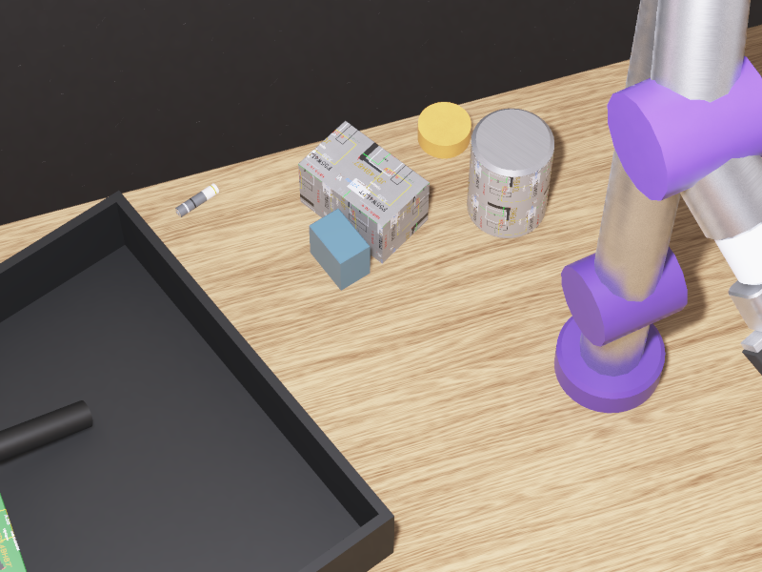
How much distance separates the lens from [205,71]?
7.492 feet

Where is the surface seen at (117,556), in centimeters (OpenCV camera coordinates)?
(-22.2, 22.8, 169.7)

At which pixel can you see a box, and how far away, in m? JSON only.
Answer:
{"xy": [365, 189], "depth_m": 1.812}

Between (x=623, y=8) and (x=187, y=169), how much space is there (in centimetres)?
56.3

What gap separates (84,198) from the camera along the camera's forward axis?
2419mm

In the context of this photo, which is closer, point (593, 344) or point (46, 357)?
point (593, 344)

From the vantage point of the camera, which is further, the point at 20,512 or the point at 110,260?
the point at 110,260

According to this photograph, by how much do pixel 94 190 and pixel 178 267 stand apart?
26.80 inches

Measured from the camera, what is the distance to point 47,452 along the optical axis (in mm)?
1746

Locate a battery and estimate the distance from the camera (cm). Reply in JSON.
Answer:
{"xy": [196, 200], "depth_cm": 187.1}

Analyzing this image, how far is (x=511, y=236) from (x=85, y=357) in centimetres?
40.4

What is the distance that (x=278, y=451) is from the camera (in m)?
1.75

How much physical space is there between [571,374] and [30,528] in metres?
0.48

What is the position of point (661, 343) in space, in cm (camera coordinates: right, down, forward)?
(24.6, 5.1, 176.8)

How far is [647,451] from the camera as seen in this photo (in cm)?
175.1

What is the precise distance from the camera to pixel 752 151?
124.5 cm

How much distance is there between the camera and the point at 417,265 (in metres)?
1.85

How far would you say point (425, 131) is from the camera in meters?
1.90
